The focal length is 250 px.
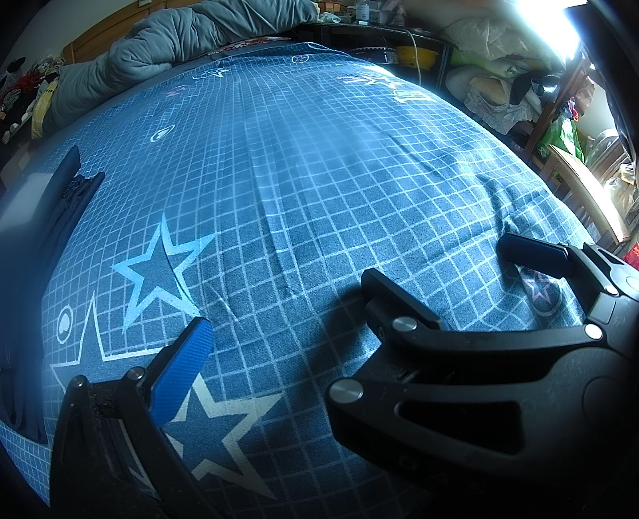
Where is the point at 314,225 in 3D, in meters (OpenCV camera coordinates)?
(0.006, -0.030, 0.155)

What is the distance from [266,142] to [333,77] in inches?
11.67

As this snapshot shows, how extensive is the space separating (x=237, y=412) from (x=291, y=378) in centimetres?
3.1

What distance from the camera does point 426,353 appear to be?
0.216ft

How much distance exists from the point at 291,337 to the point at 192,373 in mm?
51

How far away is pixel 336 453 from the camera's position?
3.36 inches

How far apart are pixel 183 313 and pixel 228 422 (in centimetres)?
6.7

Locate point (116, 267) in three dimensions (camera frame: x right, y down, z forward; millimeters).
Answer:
(-151, -4, 156)

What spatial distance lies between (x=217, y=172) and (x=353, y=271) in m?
0.157

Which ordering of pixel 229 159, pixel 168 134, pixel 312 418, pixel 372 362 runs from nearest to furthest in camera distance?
1. pixel 372 362
2. pixel 312 418
3. pixel 229 159
4. pixel 168 134

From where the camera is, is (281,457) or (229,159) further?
(229,159)

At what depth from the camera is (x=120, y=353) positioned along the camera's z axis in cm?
12.0

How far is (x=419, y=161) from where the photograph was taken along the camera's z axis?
0.185m

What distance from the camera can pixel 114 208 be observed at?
20.8 cm

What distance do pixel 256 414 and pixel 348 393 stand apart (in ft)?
0.197

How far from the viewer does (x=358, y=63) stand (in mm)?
460

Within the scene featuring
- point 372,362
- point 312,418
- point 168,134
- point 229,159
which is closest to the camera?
point 372,362

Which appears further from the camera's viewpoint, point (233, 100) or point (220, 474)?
point (233, 100)

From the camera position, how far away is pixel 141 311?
0.433 ft

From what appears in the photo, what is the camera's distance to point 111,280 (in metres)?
0.150

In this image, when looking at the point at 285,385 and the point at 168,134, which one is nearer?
the point at 285,385

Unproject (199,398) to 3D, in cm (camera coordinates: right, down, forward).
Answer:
(-5.2, 6.2, 10.3)

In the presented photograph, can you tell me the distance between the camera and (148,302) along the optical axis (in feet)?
0.443
